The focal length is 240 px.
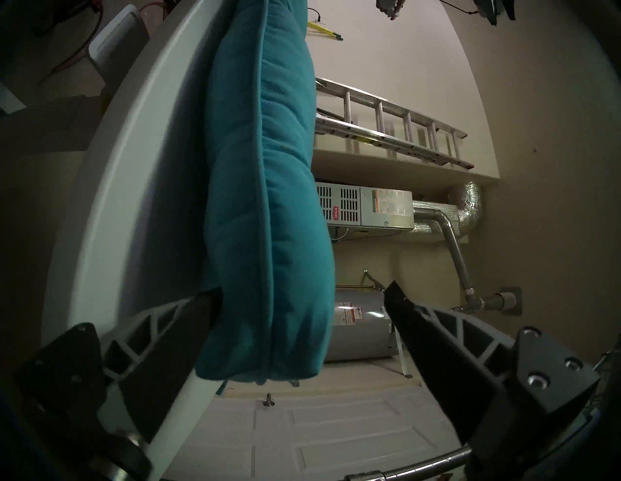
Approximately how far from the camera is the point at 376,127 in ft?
6.472

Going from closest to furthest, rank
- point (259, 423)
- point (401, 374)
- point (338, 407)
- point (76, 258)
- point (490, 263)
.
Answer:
point (76, 258) < point (259, 423) < point (338, 407) < point (401, 374) < point (490, 263)

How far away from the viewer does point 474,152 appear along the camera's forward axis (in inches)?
86.87

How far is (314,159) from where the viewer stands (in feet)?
6.643

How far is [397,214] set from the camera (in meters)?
1.939

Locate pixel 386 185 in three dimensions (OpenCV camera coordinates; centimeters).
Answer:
(86.5, -53.8, 254.0)

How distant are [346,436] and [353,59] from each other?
2900mm

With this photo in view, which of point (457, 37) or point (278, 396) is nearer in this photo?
point (278, 396)

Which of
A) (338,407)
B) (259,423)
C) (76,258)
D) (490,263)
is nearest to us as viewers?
(76,258)

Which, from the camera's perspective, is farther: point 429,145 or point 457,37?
point 457,37

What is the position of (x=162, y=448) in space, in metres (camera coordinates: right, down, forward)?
(-0.106, 0.156, 0.133)

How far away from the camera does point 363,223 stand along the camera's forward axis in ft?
6.115

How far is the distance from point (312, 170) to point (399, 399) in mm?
1954

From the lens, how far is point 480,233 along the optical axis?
2.476 metres

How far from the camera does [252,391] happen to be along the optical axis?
1.415 meters

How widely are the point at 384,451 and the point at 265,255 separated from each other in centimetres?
127.1

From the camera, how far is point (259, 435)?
100.5 centimetres

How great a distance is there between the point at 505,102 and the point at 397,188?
59.37 inches

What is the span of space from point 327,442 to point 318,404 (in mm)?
382

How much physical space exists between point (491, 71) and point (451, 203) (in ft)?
5.384

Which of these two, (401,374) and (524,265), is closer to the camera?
(401,374)

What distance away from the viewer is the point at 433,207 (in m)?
2.204

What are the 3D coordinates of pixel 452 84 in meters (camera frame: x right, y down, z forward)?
(1.617, -1.687, 2.324)
